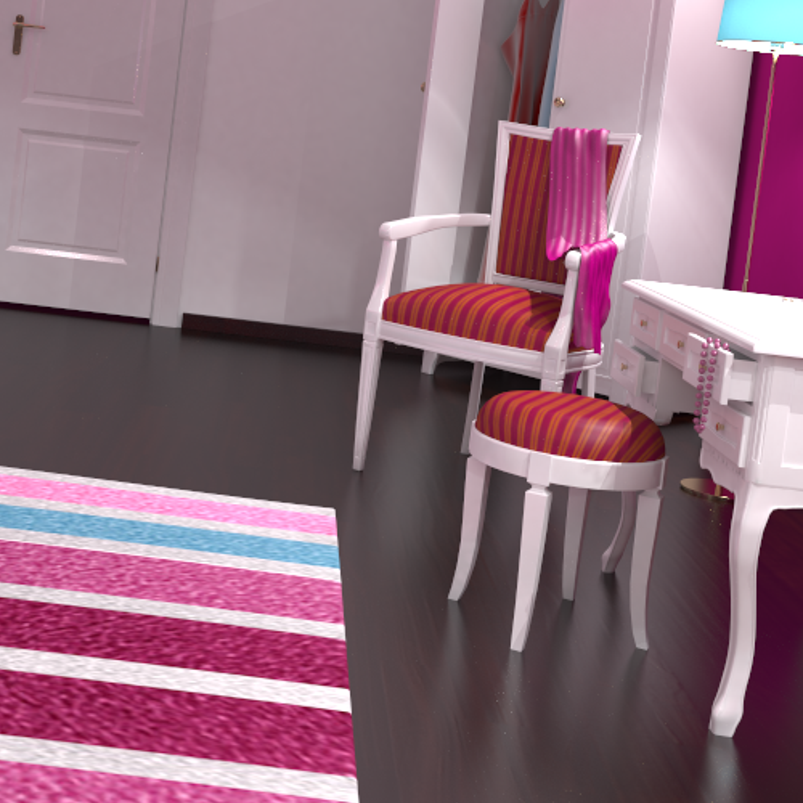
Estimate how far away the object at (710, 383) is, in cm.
216.1
